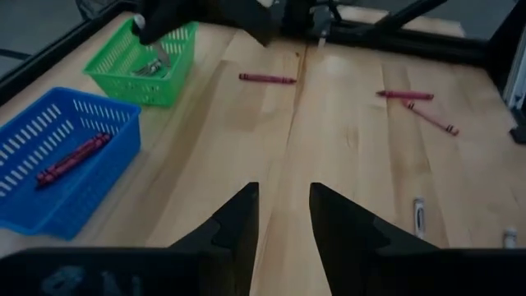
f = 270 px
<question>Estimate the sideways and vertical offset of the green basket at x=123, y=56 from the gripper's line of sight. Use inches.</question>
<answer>left: 8.9 / up: 2.1</answer>
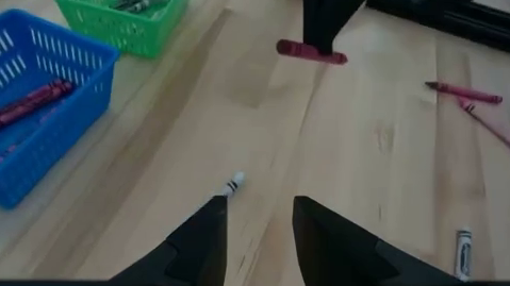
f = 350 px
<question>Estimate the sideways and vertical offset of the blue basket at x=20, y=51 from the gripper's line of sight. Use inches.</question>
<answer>left: 8.1 / up: 1.5</answer>
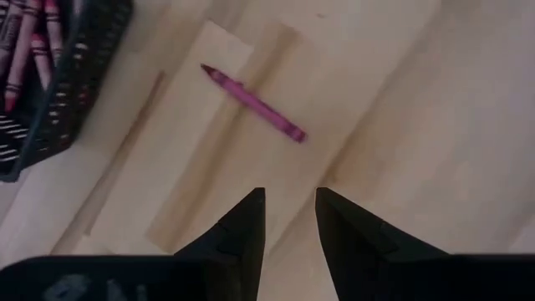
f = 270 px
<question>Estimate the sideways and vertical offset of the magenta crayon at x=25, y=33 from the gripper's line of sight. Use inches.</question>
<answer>left: 7.7 / up: 2.8</answer>
